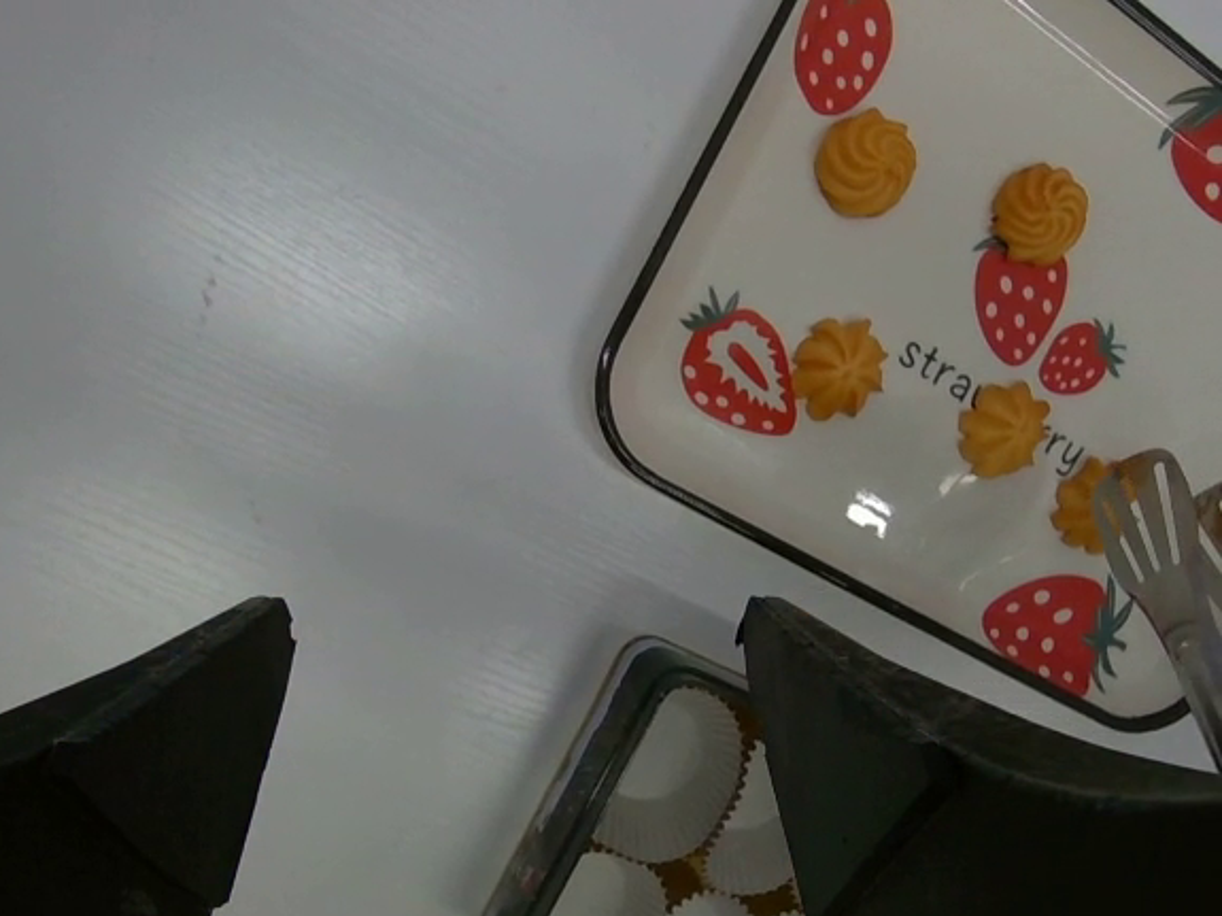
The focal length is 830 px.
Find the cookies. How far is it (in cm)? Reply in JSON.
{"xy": [866, 164], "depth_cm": 33.0}
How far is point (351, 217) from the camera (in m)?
0.315
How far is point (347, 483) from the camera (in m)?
0.334
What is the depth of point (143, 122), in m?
0.297
